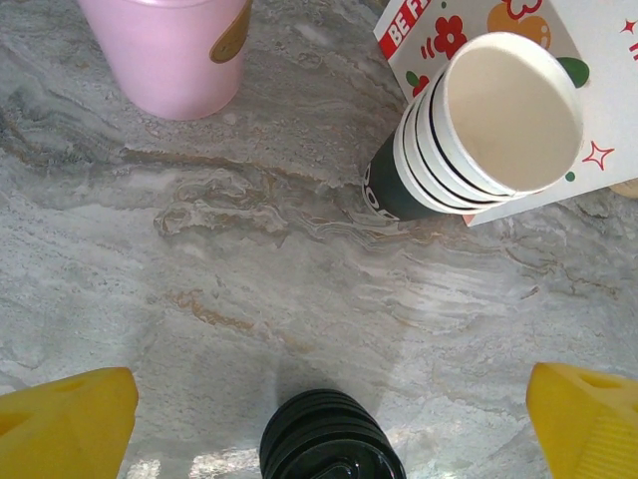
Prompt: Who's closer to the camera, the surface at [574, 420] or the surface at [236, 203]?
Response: the surface at [574, 420]

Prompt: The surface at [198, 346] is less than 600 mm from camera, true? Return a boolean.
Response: true

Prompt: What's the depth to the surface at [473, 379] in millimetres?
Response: about 355 mm

